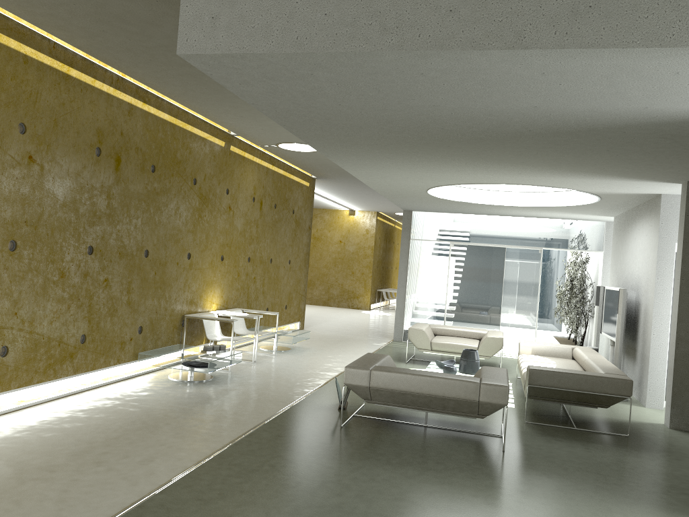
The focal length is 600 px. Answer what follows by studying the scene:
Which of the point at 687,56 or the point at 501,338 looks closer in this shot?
the point at 687,56

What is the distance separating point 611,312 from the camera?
894 centimetres

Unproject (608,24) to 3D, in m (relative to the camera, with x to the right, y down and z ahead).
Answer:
(1.33, -1.18, 3.00)

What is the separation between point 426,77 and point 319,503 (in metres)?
2.74

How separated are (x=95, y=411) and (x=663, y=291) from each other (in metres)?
6.67

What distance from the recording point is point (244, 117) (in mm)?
7737

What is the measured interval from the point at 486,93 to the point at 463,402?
107 inches

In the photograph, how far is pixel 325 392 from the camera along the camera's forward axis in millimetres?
6972

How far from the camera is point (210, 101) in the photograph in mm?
7078

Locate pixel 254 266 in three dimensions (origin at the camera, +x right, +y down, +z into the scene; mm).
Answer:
(-1537, 143, 10133)

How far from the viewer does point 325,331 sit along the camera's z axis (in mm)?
12959

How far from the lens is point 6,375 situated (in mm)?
5105

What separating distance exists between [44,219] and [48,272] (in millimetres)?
500

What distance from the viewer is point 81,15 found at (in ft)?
15.4

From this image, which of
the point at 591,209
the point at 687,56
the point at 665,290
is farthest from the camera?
the point at 591,209

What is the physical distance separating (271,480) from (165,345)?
393cm

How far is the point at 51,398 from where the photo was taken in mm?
5683

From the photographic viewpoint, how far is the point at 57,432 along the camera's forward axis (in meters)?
4.75

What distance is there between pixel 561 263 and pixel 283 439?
14138mm

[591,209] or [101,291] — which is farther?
[591,209]

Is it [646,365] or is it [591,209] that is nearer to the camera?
[646,365]

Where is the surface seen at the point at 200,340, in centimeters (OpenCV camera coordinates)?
(-204, 117, 845)

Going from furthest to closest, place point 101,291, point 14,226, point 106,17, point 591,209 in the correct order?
point 591,209, point 101,291, point 14,226, point 106,17
